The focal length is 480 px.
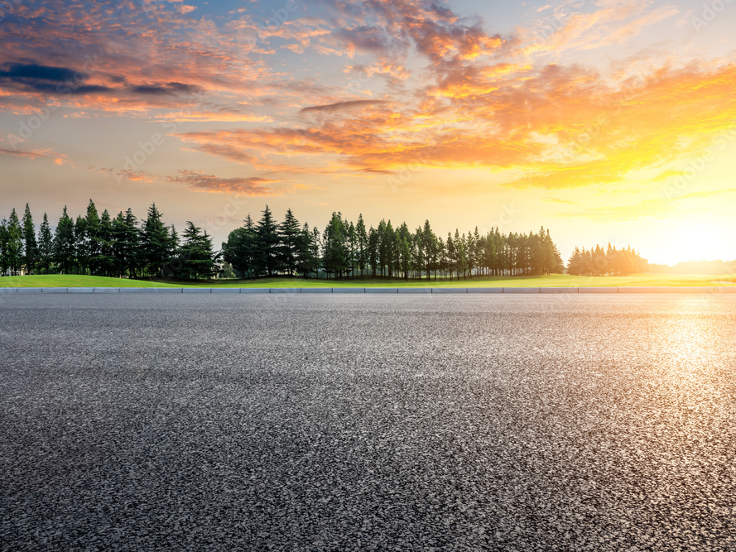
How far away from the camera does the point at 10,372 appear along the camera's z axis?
6400 millimetres

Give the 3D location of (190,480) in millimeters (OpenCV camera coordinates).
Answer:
(-1104, 1272, 3017)

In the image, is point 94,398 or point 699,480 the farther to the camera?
point 94,398

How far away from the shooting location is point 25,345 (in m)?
8.59

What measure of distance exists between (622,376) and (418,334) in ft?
13.9

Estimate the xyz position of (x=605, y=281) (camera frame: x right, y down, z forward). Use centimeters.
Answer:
(2447, 61, 4904)

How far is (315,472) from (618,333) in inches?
331

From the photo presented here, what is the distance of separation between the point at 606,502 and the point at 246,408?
312cm

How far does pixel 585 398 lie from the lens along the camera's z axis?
4.76 meters

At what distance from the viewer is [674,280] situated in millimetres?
42811

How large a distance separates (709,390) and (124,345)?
8583 millimetres

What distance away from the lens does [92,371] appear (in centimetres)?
638

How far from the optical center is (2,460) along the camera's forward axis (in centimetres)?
343

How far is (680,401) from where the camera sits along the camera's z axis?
15.2ft

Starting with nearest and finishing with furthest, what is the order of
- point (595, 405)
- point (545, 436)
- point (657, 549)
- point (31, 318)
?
1. point (657, 549)
2. point (545, 436)
3. point (595, 405)
4. point (31, 318)

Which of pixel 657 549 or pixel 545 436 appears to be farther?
pixel 545 436

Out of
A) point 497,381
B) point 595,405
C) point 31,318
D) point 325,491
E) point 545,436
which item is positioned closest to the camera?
point 325,491

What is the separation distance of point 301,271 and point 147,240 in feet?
77.4

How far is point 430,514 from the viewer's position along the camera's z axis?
254 cm

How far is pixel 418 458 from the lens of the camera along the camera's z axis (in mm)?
3293

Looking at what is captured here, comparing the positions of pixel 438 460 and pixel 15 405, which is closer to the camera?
pixel 438 460

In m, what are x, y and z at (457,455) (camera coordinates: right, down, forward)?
(0.62, 1.24, 3.32)

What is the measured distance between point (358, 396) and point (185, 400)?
175cm
